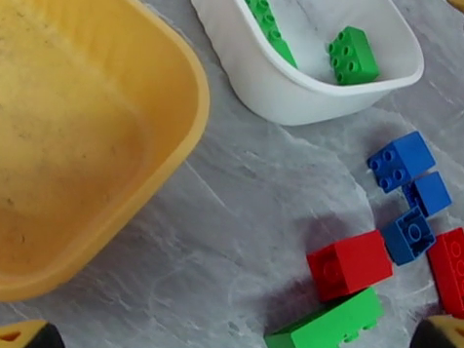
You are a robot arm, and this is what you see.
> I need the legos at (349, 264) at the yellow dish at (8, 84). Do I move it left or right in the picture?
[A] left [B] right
A
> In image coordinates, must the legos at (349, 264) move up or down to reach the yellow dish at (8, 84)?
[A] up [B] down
A
